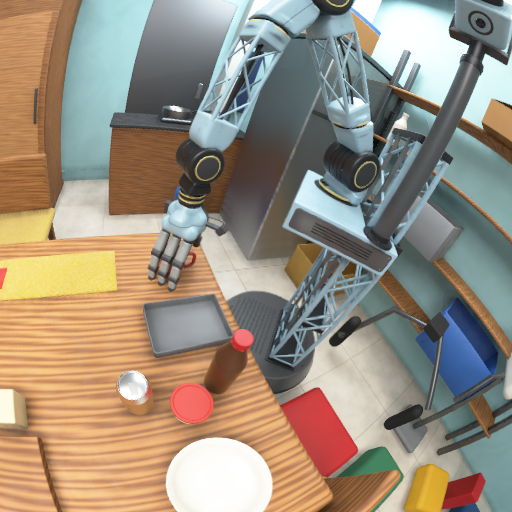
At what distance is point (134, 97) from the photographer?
1829 millimetres

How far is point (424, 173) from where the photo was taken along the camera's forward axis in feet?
1.362

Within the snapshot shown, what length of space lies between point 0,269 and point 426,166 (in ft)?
3.759

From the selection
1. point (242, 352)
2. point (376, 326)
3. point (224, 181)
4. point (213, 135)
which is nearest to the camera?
point (242, 352)

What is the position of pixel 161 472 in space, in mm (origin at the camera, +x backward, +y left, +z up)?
(-296, 177, -405)

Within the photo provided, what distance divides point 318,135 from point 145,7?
6.822 ft

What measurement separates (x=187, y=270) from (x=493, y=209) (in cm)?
183.7

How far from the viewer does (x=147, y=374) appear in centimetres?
44.3

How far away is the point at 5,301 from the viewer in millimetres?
381

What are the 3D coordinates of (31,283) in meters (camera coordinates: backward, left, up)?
(-0.454, 0.616, -0.075)

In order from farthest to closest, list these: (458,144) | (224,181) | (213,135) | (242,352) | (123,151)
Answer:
(224,181)
(123,151)
(458,144)
(213,135)
(242,352)

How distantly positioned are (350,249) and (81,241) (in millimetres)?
803

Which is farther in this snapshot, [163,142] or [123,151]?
[163,142]

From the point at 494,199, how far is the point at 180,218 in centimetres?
183.0

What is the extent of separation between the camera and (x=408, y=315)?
1.147m

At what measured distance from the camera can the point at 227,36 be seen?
1.740m

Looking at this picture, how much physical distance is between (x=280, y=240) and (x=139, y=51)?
2288 millimetres

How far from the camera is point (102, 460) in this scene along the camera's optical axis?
266 mm

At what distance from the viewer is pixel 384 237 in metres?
0.526

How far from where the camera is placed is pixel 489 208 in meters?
1.040

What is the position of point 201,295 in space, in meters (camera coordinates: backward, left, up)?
(-0.626, 0.145, -0.105)

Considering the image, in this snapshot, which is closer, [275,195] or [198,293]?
[198,293]

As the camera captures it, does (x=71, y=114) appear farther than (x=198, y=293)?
Yes
